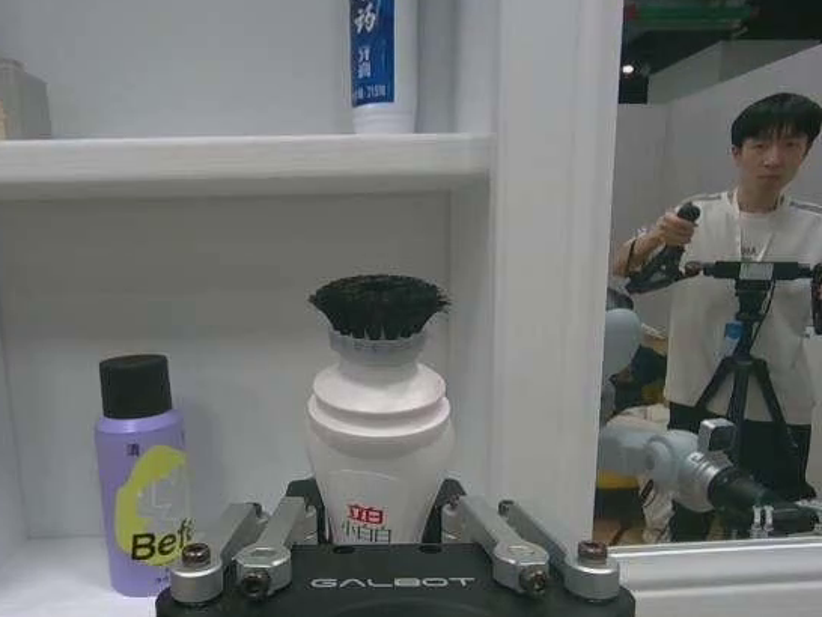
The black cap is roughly 3.3 centimeters across.
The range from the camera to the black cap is 29.2 centimeters.
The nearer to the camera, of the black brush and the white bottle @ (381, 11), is the black brush.
